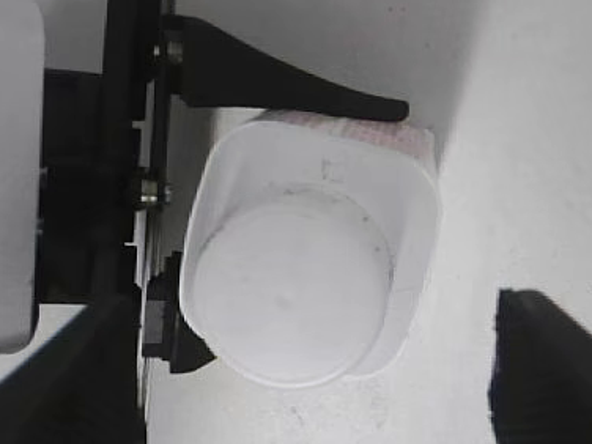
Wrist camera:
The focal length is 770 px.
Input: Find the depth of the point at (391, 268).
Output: 15.9 centimetres
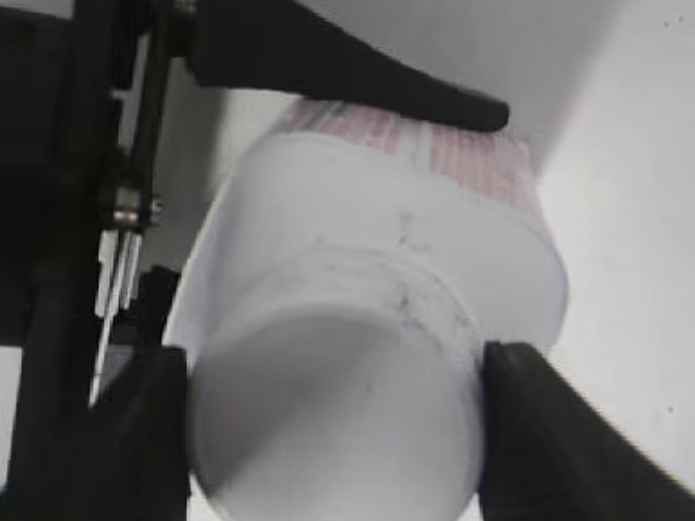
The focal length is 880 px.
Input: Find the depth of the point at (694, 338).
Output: 22.8 centimetres
